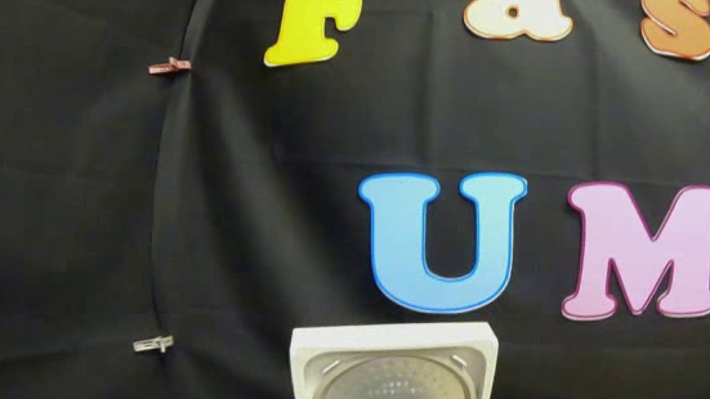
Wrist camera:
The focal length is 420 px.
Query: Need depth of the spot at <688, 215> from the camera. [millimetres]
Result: ~634 millimetres
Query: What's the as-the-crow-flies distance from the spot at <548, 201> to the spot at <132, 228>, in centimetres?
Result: ~90.1 centimetres
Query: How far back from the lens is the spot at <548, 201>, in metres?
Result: ~0.730 metres
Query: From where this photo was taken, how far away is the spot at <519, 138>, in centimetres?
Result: ~75.4 centimetres
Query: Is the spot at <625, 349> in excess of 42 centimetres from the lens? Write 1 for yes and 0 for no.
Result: 1
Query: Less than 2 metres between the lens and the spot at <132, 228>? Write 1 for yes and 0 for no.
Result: 1
